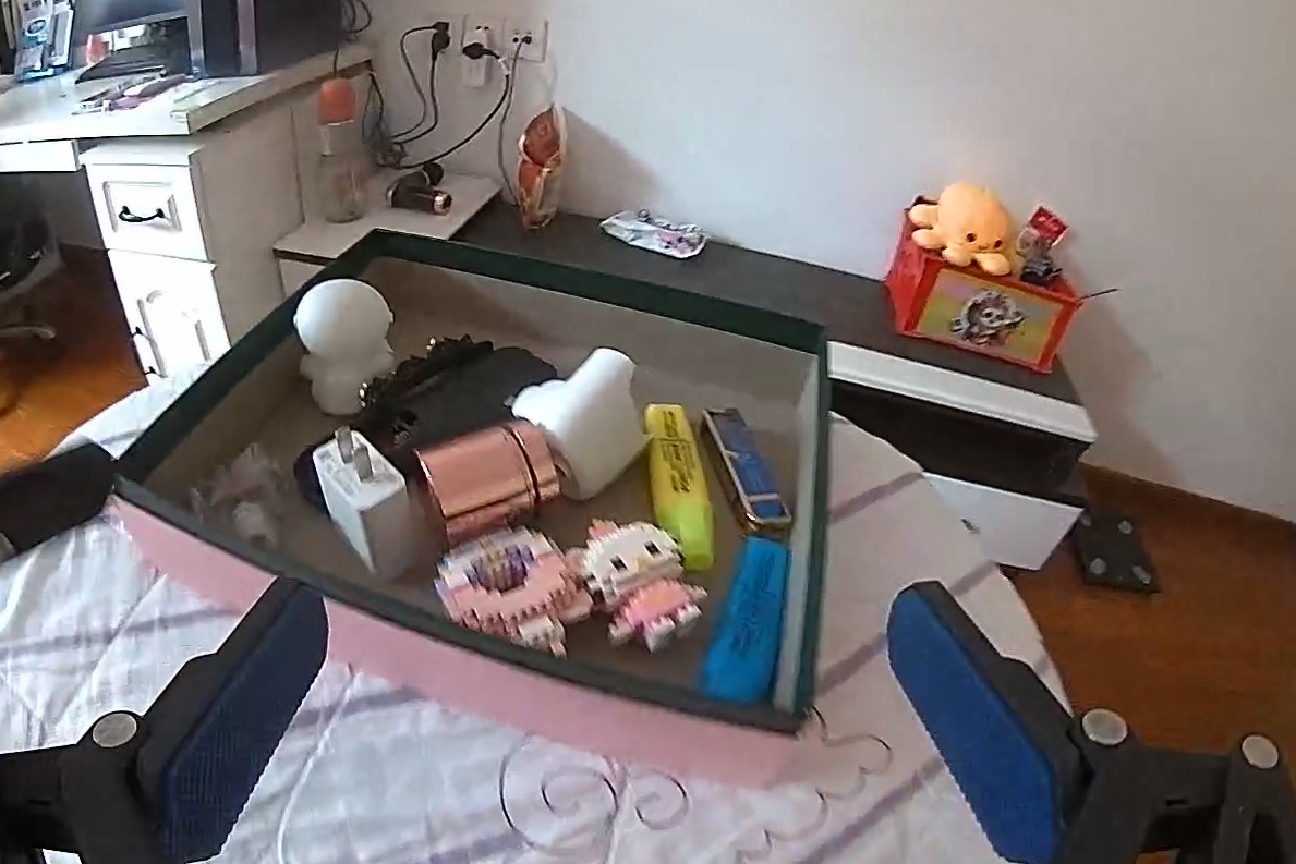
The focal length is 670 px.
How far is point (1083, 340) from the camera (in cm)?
118.7
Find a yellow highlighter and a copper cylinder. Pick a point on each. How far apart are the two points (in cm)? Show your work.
Yellow highlighter: at (682, 486), depth ≈ 30.2 cm
Copper cylinder: at (486, 481), depth ≈ 26.3 cm
Gap across the image ≈ 8.3 cm
Depth gap = 30.2 - 26.3 = 3.9 cm
Distance = sqrt(gap across the image^2 + depth gap^2) = sqrt(8.3^2 + 3.9^2) = 9.2 cm
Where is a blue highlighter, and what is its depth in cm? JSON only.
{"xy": [748, 617], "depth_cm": 25.1}
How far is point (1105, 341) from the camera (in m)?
1.171
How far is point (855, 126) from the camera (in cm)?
109.4
